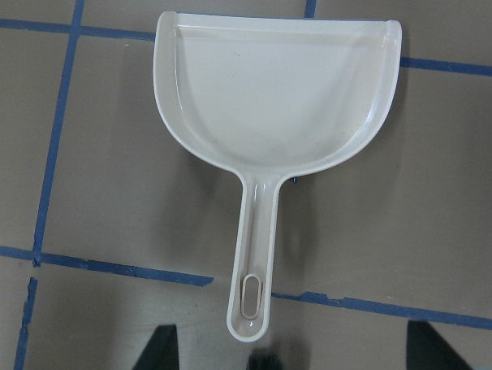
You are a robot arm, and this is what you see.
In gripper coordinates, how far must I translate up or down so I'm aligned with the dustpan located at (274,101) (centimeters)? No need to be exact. Up: 13 cm.
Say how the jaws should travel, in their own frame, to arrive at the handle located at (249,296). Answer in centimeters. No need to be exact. Left: 2 cm, then down: 3 cm, then forward: 13 cm.
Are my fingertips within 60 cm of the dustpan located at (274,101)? Yes.
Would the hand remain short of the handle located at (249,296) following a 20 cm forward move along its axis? No.
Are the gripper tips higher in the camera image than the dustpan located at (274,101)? No.
